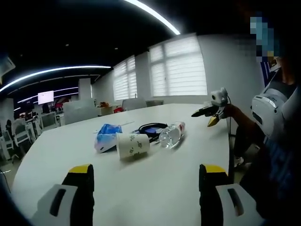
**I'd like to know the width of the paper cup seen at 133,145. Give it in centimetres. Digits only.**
5.9

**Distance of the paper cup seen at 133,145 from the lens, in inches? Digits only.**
9.4

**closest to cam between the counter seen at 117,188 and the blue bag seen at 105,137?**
counter

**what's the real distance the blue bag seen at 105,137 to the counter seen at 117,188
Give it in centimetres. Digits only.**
16.8

